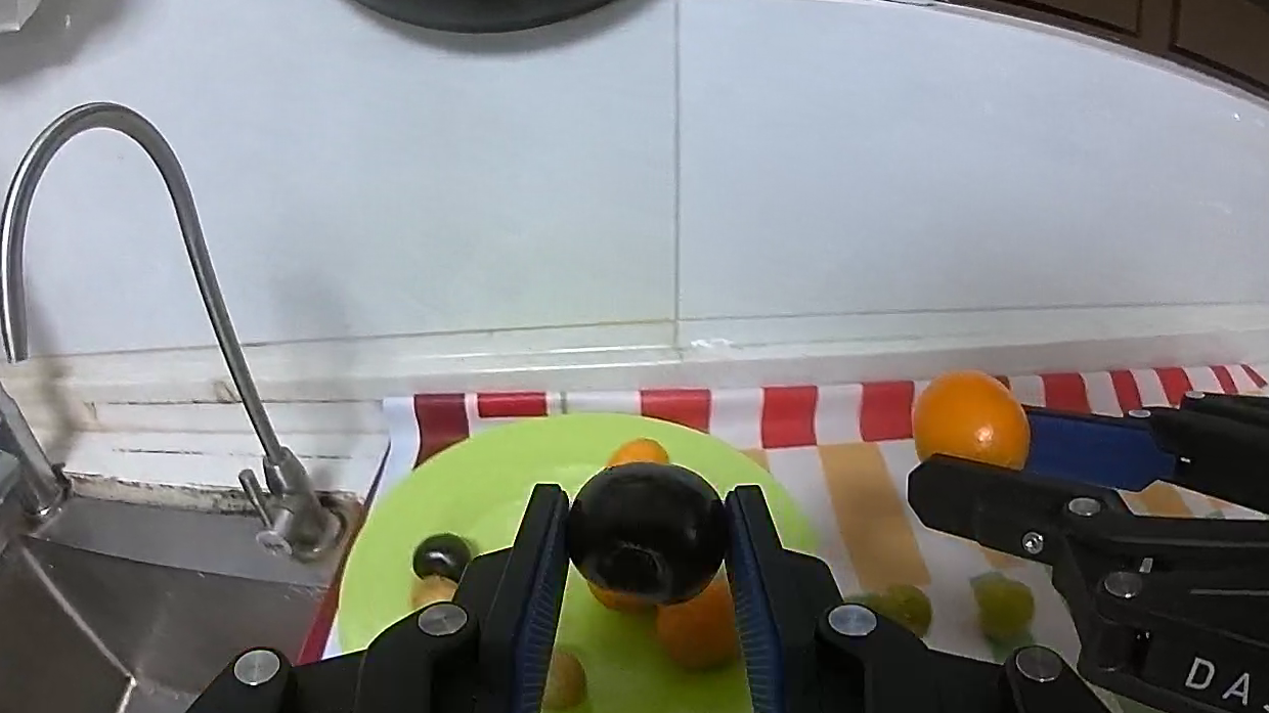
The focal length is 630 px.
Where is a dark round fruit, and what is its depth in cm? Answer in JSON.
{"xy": [644, 527], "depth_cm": 10.7}
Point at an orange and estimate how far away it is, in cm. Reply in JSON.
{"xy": [968, 416], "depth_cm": 13.8}
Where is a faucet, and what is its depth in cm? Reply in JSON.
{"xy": [303, 527], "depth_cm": 29.5}
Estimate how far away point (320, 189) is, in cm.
30.5
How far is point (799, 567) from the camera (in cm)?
9.2
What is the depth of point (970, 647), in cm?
23.3
